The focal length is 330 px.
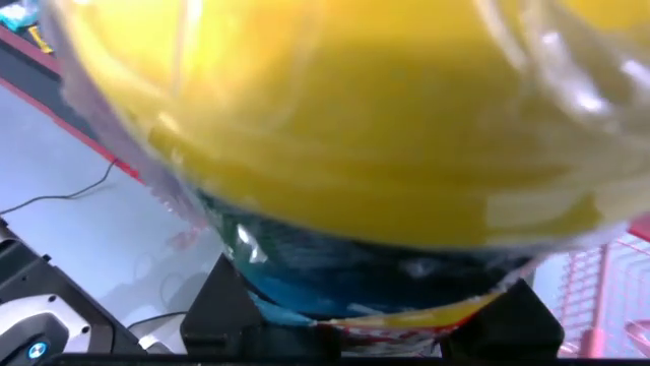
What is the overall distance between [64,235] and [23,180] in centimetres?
38.2

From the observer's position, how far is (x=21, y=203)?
130.0 centimetres

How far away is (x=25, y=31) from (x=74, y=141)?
1.566 feet

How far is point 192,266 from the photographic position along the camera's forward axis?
108.6 centimetres

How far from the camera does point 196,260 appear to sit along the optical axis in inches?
43.11

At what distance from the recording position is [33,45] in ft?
3.507

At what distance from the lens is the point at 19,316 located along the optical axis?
1.170ft

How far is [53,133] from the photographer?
1.460 metres

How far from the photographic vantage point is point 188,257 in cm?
110.0

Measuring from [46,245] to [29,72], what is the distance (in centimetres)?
89.3

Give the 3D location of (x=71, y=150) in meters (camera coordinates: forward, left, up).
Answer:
(1.418, 1.081, 0.144)

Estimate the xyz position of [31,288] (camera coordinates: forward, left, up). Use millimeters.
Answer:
(373, 328, -116)

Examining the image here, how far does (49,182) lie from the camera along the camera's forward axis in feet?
4.444

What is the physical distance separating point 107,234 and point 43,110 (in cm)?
79.7

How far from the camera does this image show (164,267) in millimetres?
1096

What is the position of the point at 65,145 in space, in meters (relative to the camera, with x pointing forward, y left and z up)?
(1.431, 1.118, 0.167)

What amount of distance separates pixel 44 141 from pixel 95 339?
150.9cm
